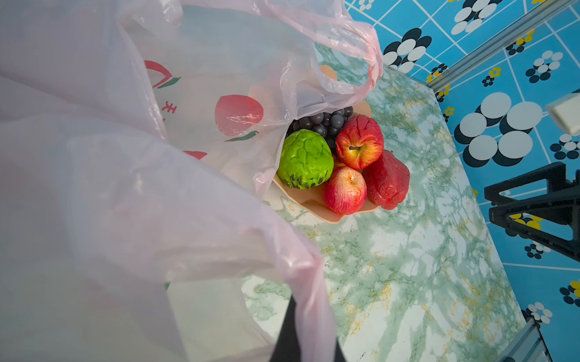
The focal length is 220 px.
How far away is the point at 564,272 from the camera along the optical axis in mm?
545

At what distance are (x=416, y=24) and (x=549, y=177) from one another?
0.516 metres

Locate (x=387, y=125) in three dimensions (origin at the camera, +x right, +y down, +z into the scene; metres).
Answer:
(0.248, -0.131, 0.539)

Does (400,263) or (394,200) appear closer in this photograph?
(394,200)

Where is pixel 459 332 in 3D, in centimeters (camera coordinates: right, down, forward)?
(32.8, 27.3, 43.7)

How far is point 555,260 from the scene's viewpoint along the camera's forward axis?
55.9 centimetres

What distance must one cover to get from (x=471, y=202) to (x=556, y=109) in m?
0.527

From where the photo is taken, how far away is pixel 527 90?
22.98 inches

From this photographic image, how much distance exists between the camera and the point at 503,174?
641 mm

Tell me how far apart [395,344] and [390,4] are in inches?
25.99

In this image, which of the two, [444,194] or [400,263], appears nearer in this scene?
[400,263]

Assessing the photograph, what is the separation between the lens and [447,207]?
0.559m

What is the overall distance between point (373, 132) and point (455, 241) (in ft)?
1.390

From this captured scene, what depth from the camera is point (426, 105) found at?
26.75 inches

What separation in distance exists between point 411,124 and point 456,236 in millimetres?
292

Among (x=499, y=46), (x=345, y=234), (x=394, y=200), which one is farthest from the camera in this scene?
(x=499, y=46)

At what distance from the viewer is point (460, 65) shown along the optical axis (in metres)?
0.701

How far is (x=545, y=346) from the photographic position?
0.579m

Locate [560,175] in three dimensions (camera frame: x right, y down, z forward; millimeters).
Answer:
(303, -4, 229)

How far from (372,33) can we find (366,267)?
1.067ft

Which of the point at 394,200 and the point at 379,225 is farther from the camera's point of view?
the point at 379,225

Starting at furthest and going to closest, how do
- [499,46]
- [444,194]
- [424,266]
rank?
[499,46] > [444,194] > [424,266]

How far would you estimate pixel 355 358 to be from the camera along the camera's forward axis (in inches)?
12.57
